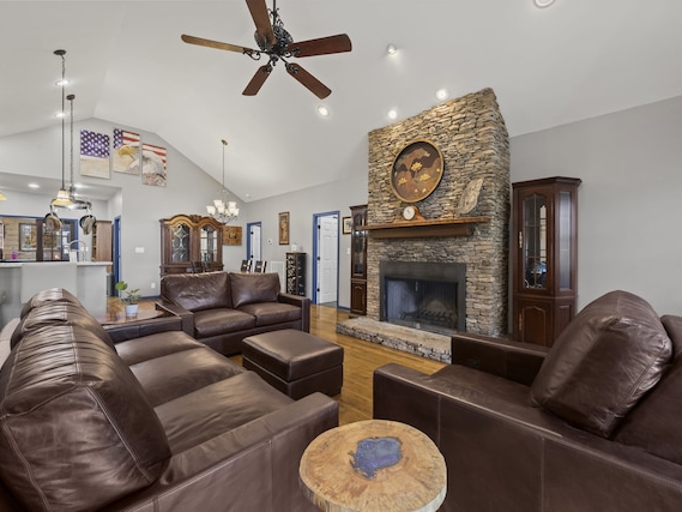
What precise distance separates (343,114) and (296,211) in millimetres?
3112

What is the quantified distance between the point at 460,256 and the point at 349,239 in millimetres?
2660

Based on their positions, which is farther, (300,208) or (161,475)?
(300,208)

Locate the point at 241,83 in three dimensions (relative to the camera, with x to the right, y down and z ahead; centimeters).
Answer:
(-159, -278, 503)

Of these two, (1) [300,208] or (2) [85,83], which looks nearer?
(2) [85,83]

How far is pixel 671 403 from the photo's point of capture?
36.0 inches

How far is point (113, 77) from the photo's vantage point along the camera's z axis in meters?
5.34

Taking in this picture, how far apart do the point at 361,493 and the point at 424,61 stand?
415 cm

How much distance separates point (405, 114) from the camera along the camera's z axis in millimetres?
4406

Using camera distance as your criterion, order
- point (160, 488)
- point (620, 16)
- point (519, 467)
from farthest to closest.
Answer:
point (620, 16)
point (519, 467)
point (160, 488)

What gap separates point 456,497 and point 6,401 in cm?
154

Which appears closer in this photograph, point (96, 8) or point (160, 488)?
point (160, 488)

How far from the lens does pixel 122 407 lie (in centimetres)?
86

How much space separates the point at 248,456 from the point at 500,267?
371 cm

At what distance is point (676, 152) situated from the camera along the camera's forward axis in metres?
2.98

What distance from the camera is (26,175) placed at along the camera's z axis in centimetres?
622

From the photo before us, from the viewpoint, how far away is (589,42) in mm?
2904

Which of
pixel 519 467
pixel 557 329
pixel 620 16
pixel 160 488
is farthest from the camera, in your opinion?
pixel 557 329

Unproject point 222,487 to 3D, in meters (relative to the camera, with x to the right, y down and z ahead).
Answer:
(-0.35, 0.69, 0.93)

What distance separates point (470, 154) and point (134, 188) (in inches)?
292

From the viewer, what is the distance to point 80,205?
528 cm

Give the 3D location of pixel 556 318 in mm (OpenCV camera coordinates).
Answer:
(2453, 707, 3421)

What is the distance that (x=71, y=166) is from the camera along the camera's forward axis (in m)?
6.25
